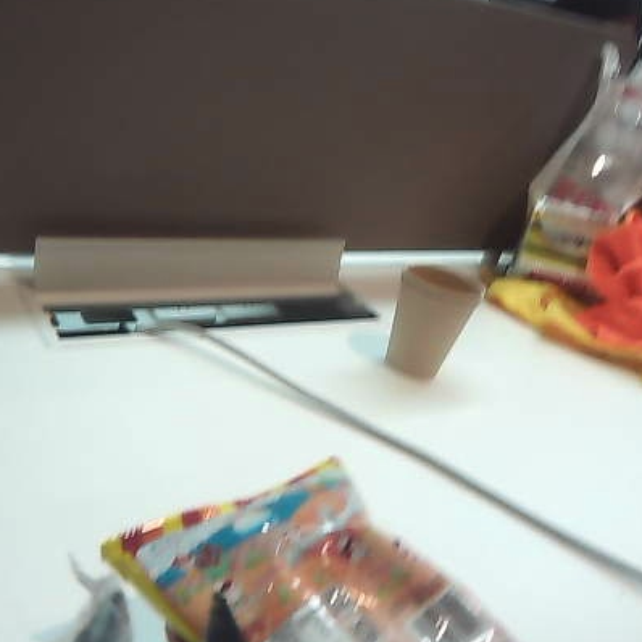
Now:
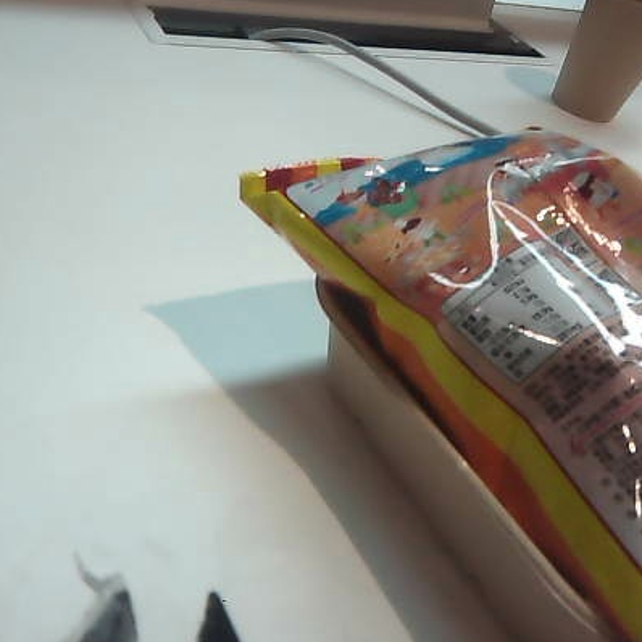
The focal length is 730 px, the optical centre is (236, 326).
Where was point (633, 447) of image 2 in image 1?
out of view
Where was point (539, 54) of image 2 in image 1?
[375, 315]
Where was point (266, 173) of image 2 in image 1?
[122, 537]
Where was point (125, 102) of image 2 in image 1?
[21, 417]
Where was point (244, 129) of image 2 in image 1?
[124, 431]
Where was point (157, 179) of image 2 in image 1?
[47, 497]
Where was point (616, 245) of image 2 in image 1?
[369, 596]
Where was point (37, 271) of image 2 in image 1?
out of view
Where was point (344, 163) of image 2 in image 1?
[184, 518]
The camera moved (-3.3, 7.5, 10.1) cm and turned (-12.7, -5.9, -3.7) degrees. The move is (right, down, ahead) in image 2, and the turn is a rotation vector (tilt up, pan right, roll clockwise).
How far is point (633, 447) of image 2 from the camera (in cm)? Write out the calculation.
In image 1: out of view, so can't triangulate
Estimated depth ≈ 19.2 cm
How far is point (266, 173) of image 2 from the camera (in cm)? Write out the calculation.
In image 1: (122, 537)
Lens distortion: small
With the camera's turn undone = (122, 537) rotated by (12.7, 5.9, 3.7) degrees = (193, 363)
Disparity in y = 363 - 173 = 190 px
Pixels from centre = 363 - 326 = 37 px
Depth = (focal length × move down - pixels from centre × move ahead) / disparity = (730 × 7.5 - 37 × 10.1) / 190 = (5475 - 373.7) / 190 = 5101.3 / 190 = 26.8 cm
